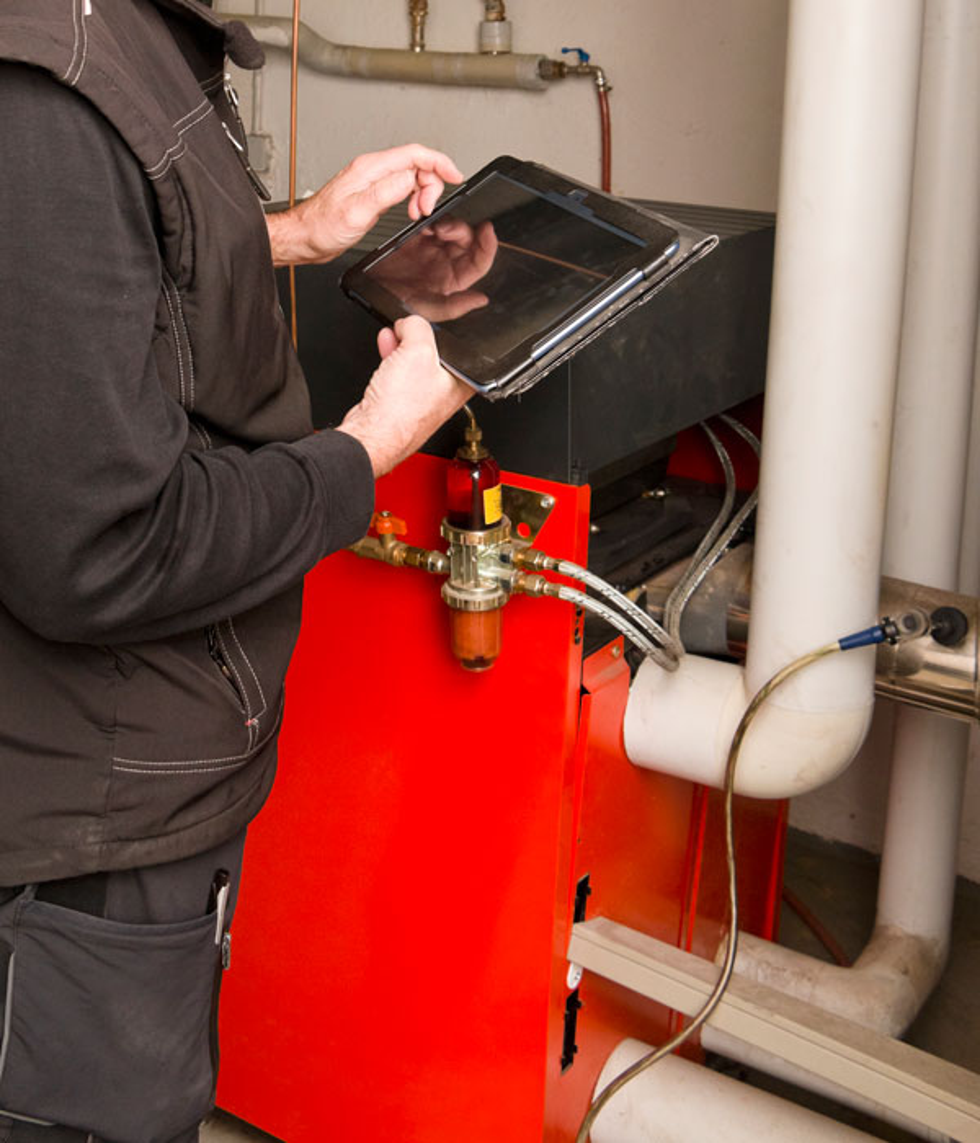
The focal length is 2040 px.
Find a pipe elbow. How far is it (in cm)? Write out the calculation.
Pixel: (712, 717)
Edges: (628, 711), (853, 756)
Size in pixels = √((853 - 628)² + (756 - 711)²) = 229 px
Real size ≈ 21.2 cm
Depth = focal length × real size / size in pixels = 2040 × 21.2 / 229 = 188.9 cm
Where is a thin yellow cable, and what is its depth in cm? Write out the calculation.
Pixel: (732, 897)
Edges: (585, 1142), (820, 647)
Size in pixels = √((820 - 585)² + (1142 - 647)²) = 548 px
Real size ≈ 48.9 cm
Depth = focal length × real size / size in pixels = 2040 × 48.9 / 548 = 182.0 cm
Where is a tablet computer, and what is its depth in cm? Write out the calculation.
Pixel: (521, 270)
Edges: (355, 299), (711, 237)
Size in pixels = √((711 - 355)² + (299 - 237)²) = 361 px
Real size ≈ 29.1 cm
Depth = focal length × real size / size in pixels = 2040 × 29.1 / 361 = 164.4 cm
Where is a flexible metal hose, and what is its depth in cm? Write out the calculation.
Pixel: (704, 544)
Edges: (672, 637), (727, 451)
Size in pixels = √((727 - 672)² + (637 - 451)²) = 194 px
Real size ≈ 18.4 cm
Depth = focal length × real size / size in pixels = 2040 × 18.4 / 194 = 193.5 cm
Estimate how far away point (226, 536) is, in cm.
142.4
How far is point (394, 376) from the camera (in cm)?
155.8
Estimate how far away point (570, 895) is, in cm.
190.9
